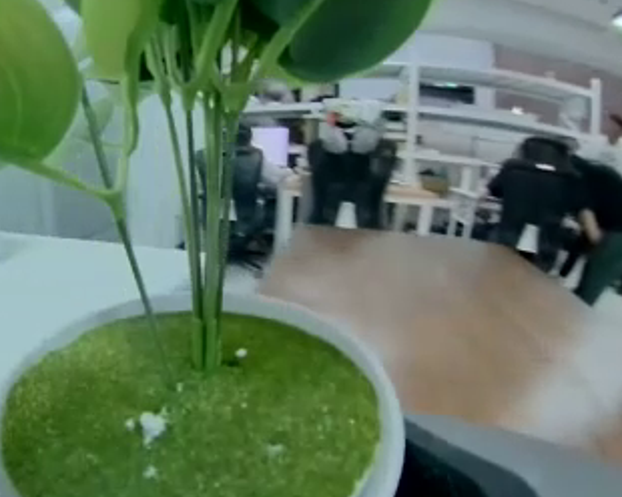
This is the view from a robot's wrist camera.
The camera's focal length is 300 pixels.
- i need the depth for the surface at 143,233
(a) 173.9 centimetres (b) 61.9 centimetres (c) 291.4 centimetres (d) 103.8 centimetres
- (a) 173.9 centimetres
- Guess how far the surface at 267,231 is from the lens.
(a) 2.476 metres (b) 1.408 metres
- (a) 2.476 metres
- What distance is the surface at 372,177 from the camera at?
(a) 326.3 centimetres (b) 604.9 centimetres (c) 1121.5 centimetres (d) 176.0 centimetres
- (d) 176.0 centimetres
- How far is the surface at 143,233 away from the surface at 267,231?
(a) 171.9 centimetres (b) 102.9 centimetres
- (b) 102.9 centimetres
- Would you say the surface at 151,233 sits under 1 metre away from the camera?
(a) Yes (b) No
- (b) No
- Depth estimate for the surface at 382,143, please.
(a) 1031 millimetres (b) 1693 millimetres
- (b) 1693 millimetres
